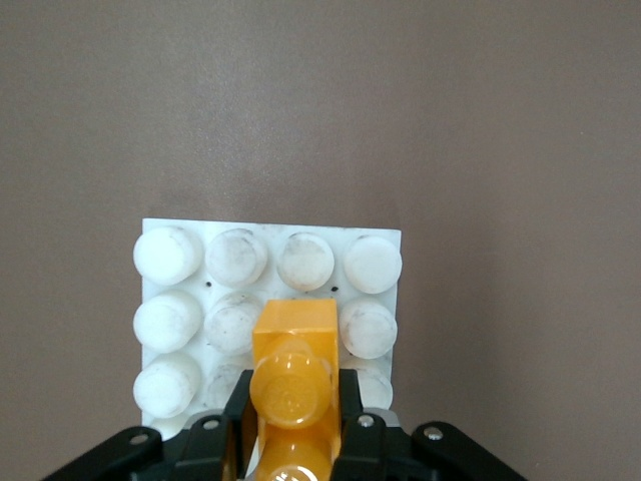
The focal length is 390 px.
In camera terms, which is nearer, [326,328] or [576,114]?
[326,328]

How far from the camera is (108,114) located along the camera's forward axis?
189 mm

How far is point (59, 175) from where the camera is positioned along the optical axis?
19.0 cm

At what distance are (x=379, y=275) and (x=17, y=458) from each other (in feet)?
0.688

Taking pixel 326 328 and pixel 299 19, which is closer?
pixel 326 328

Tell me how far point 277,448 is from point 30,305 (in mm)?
155

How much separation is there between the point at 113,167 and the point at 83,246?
0.139 ft

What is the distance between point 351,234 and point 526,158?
0.102 m

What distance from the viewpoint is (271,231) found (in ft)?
0.633

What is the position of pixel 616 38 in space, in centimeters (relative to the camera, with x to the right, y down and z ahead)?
(15.2, -10.7, 20.0)

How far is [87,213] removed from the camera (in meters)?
0.192

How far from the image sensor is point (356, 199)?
0.199 m

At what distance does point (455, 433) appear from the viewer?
0.357 feet

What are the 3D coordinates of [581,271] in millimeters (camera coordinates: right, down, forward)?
(141, 14, 210)

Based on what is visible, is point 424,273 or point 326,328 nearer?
point 326,328

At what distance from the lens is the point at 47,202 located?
0.626ft

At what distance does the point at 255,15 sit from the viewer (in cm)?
18.9

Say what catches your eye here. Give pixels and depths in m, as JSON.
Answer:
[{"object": "yellow block", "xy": [291, 380], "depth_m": 0.125}]
